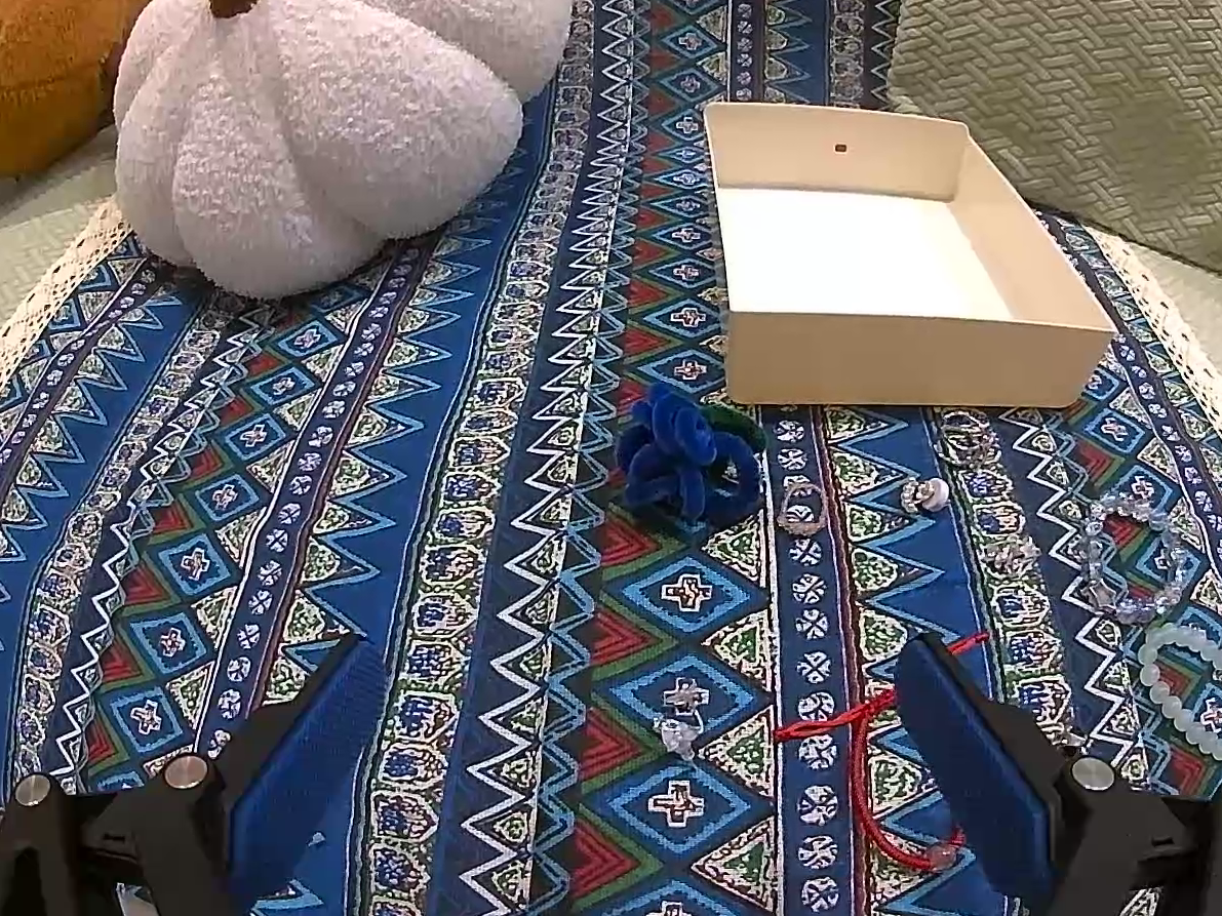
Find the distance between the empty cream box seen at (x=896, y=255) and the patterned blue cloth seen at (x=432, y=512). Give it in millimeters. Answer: 272 mm.
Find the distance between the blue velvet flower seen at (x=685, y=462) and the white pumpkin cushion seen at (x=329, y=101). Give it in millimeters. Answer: 243 mm.
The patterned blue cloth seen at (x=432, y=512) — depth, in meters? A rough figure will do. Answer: 0.23 m.
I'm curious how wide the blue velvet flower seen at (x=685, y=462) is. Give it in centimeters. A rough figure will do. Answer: 5 cm.
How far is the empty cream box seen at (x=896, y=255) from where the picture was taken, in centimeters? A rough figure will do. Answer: 32 cm.
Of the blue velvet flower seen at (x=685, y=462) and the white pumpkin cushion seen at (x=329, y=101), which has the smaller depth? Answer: The blue velvet flower.
